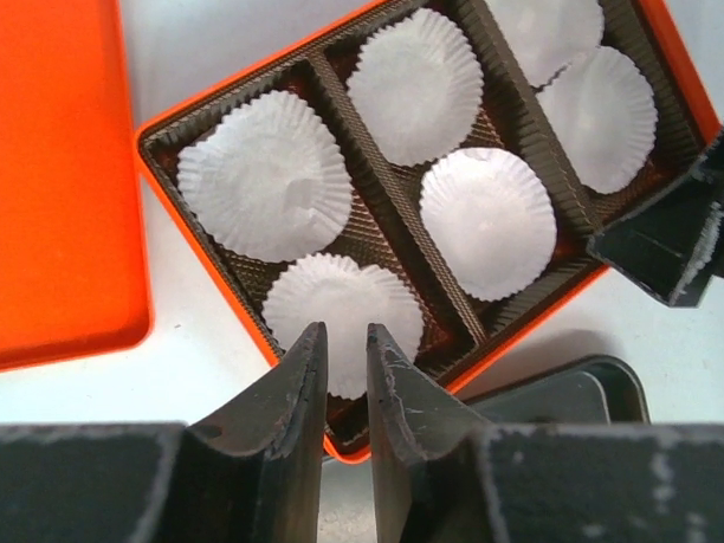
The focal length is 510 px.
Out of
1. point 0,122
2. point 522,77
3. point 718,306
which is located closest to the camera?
point 0,122

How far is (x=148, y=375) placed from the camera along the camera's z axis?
11.25 inches

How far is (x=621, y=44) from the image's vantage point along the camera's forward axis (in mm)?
373

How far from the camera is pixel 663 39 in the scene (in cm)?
35.1

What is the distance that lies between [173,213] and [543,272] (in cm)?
23.6

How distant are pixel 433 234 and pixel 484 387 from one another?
11.0 cm

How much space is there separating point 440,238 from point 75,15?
24.6 cm

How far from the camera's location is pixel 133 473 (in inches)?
1.24

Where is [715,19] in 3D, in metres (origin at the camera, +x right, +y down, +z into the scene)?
(0.278, -0.199, 0.403)

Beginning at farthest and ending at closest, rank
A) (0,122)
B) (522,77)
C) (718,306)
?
1. (718,306)
2. (522,77)
3. (0,122)

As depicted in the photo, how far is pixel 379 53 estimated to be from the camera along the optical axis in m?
0.32

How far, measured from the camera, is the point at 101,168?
0.28m

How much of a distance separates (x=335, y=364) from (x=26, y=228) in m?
0.19

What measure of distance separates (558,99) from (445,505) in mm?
369

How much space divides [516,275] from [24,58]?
0.32 metres

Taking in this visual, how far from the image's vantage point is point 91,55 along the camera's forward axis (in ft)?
0.91

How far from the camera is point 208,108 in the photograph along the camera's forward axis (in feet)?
0.87

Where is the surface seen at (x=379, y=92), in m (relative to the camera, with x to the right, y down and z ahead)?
(0.011, -0.112, 0.319)

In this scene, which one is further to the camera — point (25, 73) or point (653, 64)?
point (653, 64)

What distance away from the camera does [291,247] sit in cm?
30.2

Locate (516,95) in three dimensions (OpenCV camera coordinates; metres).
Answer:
(0.097, -0.111, 0.321)

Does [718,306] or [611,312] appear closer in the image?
[611,312]
